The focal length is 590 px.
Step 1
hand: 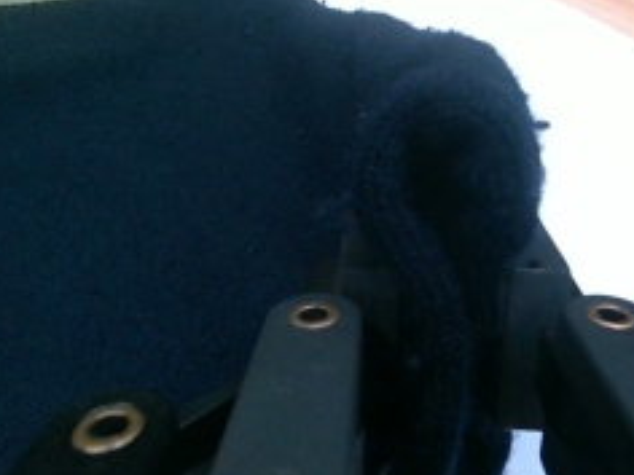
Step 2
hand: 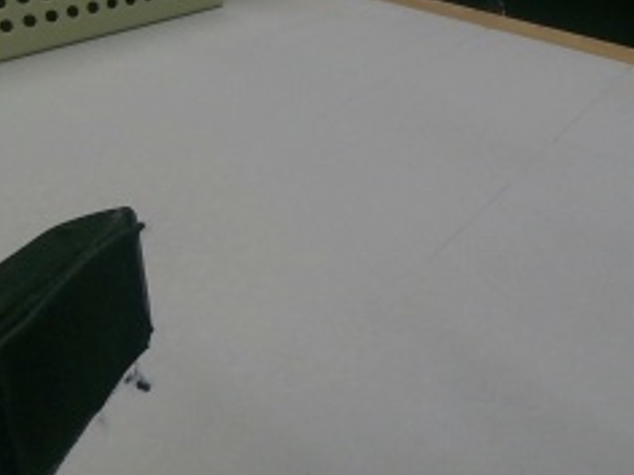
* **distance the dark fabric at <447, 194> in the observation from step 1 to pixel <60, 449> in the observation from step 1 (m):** 0.054
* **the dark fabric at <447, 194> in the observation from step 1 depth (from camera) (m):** 0.080
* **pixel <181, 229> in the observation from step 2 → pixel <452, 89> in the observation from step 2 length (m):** 0.205
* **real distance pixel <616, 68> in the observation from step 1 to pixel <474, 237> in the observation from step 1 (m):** 0.225
